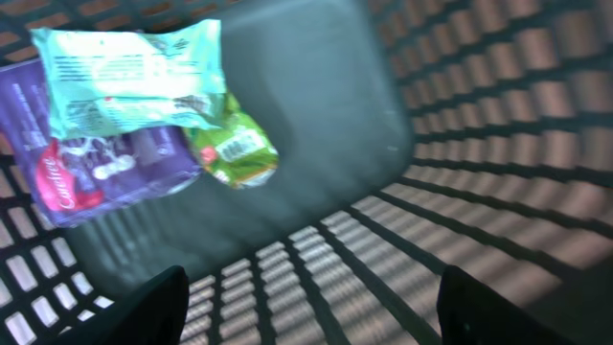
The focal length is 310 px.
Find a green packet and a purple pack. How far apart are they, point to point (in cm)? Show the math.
Green packet: at (235, 151), depth ≈ 27.7 cm
Purple pack: at (90, 175), depth ≈ 24.0 cm
Gap in the image plane ≈ 10.7 cm
Depth gap = 27.7 − 24.0 = 3.7 cm
Distance = √(gap in the image plane² + depth gap²) = √(10.7² + 3.7²) = 11.3 cm
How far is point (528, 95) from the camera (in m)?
0.210
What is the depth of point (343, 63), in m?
0.336
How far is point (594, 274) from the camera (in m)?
0.150
